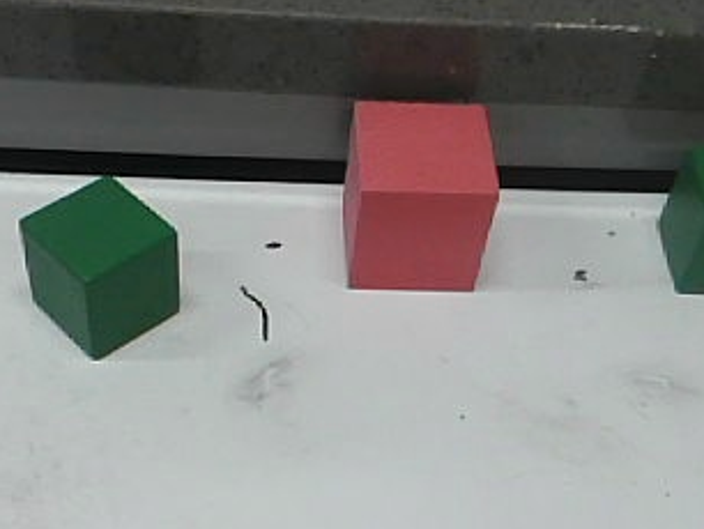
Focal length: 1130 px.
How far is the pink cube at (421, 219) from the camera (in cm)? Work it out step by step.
Real span ≈ 8.1 cm
Edges: (421, 104), (421, 288)
Span in pixels = 288 - 104 = 184 px
Depth = focal length * real span / span in pixels = 1130 * 8.1 / 184 = 49.7 cm
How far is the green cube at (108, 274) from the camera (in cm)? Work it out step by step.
Real span ≈ 6.4 cm
Edges: (67, 197), (140, 333)
Span in pixels = sqrt((140 - 67)^2 + (333 - 197)^2) = 154 px
Depth = focal length * real span / span in pixels = 1130 * 6.4 / 154 = 47.0 cm
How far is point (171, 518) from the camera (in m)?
0.436
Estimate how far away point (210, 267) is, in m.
0.521
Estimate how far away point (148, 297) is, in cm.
47.9
